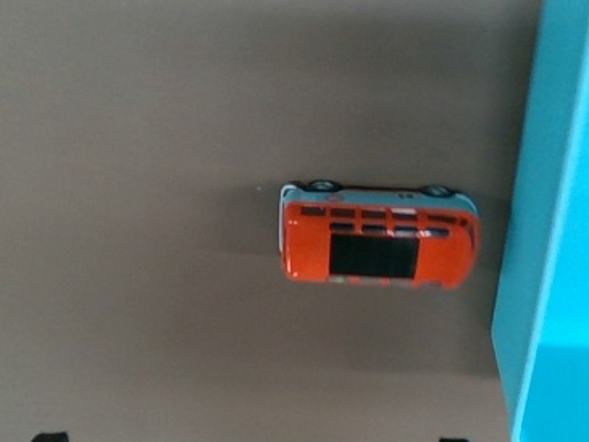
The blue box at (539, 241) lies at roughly 12.2 in from the camera.
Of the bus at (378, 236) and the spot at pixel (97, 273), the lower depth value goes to the bus at (378, 236).
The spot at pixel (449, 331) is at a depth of 17.3 in.
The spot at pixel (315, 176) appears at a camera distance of 15.7 in.
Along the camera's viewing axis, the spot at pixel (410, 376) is 18.0 in out.
